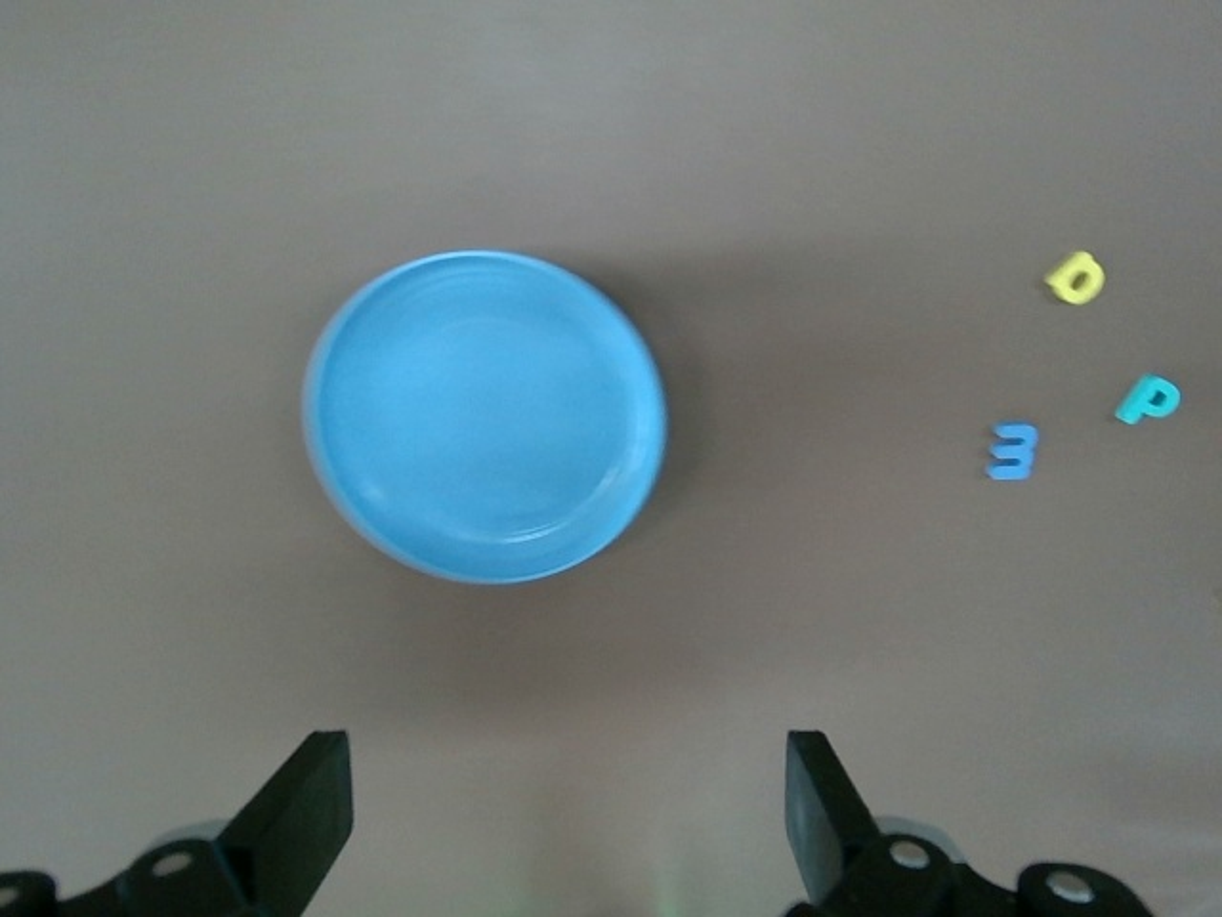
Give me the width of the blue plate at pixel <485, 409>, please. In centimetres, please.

19.9 cm

